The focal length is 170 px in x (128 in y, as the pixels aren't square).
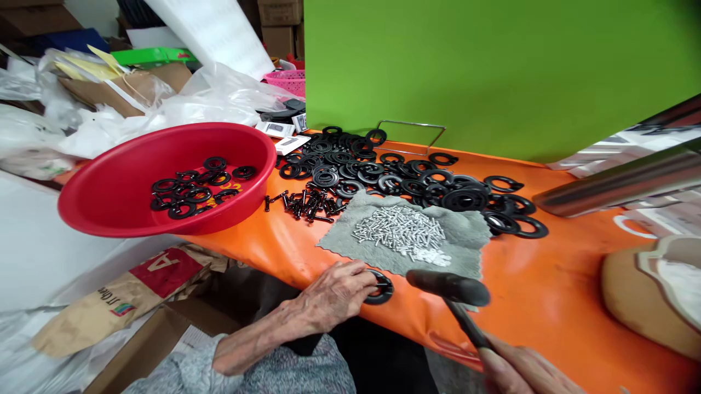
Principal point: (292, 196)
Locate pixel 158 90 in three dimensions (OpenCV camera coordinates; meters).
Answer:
(-0.359, -0.379, 0.459)

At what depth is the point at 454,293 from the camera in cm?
14.6

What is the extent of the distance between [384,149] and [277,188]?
1.062ft

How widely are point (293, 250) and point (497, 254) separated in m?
0.330

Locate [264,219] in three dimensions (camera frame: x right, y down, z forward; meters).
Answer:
(-0.056, 0.060, 0.347)

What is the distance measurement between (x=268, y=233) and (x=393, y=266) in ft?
0.721

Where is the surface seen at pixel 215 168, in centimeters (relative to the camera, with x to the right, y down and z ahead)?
(-20.3, -9.8, 45.4)

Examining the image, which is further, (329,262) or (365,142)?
(365,142)

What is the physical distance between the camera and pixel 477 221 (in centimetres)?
28.9

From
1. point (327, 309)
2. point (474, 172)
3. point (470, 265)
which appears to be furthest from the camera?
point (474, 172)

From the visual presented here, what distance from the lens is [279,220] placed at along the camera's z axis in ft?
1.126

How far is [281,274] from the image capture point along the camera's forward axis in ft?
0.923

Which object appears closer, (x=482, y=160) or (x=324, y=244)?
(x=324, y=244)

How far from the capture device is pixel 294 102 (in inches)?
22.24

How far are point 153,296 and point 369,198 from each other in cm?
71.9

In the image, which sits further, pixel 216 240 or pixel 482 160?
pixel 482 160

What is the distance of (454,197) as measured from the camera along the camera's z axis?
325 millimetres

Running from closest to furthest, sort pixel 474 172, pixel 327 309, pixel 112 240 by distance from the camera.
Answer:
pixel 327 309
pixel 474 172
pixel 112 240

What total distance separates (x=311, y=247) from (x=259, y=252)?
92mm

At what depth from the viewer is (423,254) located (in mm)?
278

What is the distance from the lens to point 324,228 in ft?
1.076

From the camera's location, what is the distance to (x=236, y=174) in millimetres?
428

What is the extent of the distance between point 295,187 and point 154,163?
0.331 meters
